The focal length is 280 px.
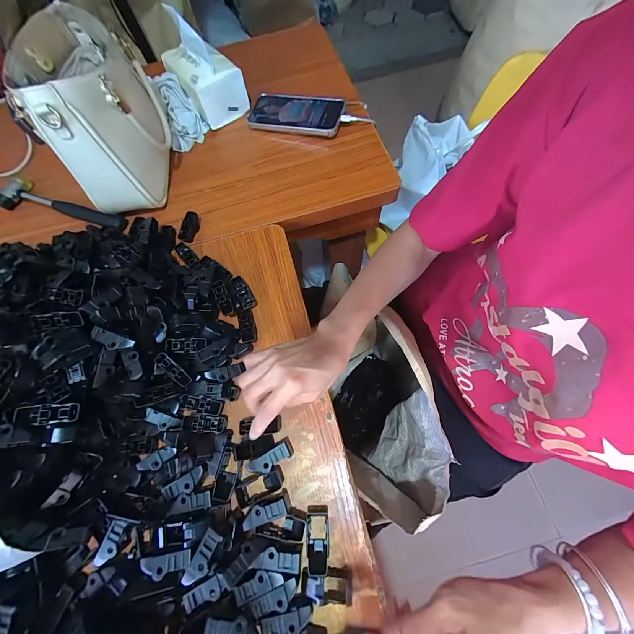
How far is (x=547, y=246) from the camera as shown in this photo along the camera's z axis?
20.5 cm

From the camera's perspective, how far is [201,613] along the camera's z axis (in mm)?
254

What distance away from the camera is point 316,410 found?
33.4cm

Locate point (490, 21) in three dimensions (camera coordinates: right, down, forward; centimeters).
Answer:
(48.6, -82.9, 78.0)

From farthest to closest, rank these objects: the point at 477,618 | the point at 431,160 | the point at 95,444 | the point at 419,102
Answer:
the point at 419,102 > the point at 431,160 > the point at 95,444 > the point at 477,618

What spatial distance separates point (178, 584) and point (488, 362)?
1.286ft

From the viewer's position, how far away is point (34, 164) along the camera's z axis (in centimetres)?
49.7

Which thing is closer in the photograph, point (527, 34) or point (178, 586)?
point (178, 586)

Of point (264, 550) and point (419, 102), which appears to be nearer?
point (264, 550)

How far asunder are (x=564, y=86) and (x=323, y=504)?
16.23 inches

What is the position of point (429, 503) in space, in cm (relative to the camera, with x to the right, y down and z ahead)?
(15.3, 25.4, 37.9)

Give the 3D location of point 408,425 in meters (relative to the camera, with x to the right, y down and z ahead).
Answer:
(0.141, 0.166, 0.427)

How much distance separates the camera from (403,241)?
0.362 metres

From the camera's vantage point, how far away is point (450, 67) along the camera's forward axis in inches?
52.23

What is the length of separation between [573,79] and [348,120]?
0.355 m

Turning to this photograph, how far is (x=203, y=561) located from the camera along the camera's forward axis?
0.254 m

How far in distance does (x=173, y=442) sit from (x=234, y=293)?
18.9cm

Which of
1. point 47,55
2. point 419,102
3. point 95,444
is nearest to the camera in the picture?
point 95,444

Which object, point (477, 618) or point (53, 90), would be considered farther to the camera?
point (53, 90)

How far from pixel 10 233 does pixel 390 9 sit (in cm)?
210.4

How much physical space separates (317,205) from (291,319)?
0.193 meters

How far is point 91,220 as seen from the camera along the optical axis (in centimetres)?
45.0

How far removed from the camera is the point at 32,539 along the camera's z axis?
252 mm
